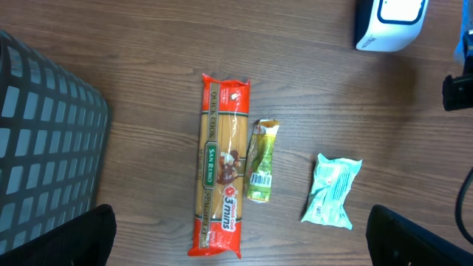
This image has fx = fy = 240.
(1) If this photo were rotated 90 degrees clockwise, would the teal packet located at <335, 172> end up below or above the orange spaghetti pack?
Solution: below
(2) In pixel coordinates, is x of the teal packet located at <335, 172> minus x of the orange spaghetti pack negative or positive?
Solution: positive
